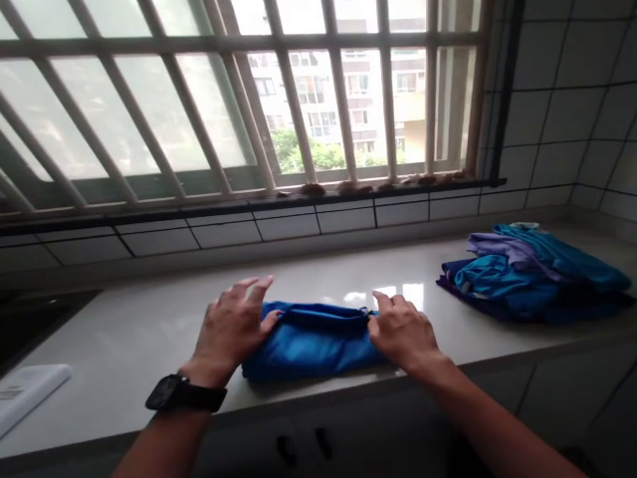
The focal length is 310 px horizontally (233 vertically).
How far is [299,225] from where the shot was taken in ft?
2.759

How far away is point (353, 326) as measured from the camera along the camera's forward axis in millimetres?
454

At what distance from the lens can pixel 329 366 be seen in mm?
409

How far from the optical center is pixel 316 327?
457mm

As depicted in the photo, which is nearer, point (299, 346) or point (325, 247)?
point (299, 346)

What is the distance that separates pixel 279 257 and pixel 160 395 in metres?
0.634

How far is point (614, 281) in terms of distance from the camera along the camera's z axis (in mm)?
413

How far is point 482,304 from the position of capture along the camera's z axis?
468 mm

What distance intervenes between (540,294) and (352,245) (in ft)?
1.826

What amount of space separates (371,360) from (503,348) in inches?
8.21

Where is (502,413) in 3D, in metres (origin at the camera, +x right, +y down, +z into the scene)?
(0.167, 0.213, 0.240)

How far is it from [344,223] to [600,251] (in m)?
0.660

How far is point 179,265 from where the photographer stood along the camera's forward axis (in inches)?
35.10

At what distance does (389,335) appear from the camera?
35.0 centimetres

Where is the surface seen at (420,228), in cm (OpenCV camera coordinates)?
(29.2, -3.9, 87.6)

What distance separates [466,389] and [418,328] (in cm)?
10.1

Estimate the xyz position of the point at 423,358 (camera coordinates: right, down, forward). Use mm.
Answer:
(111, 170, 305)

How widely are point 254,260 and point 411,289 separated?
1.691 feet

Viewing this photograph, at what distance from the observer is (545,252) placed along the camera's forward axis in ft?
1.512
